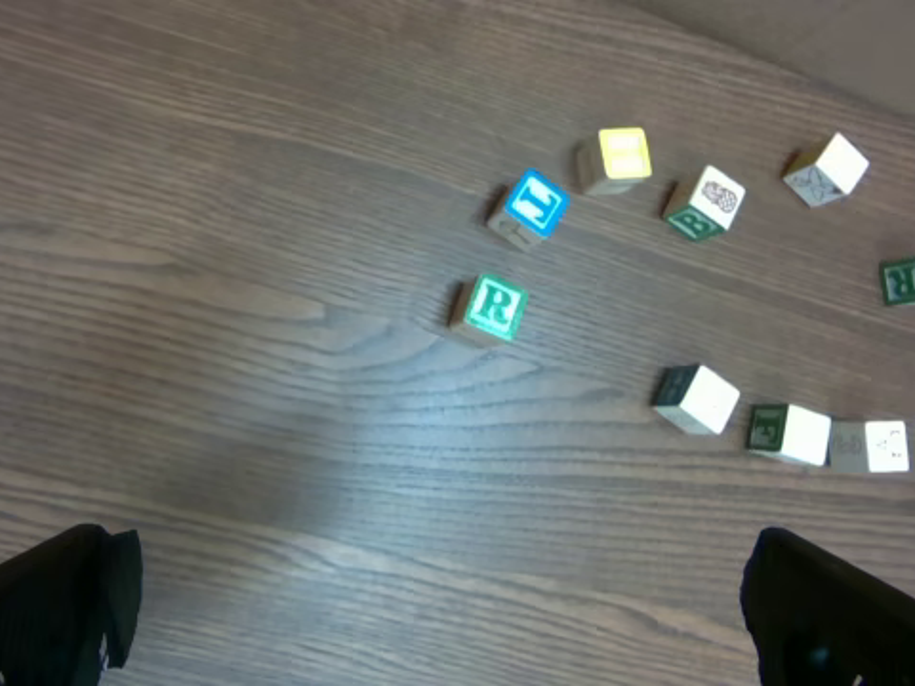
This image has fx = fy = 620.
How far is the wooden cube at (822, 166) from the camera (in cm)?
39.9
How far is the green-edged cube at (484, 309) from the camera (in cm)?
33.3
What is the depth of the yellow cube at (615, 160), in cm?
35.4
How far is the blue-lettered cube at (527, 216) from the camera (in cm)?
34.1
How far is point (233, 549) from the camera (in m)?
0.320
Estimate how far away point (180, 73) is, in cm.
34.4
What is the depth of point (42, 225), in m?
0.320
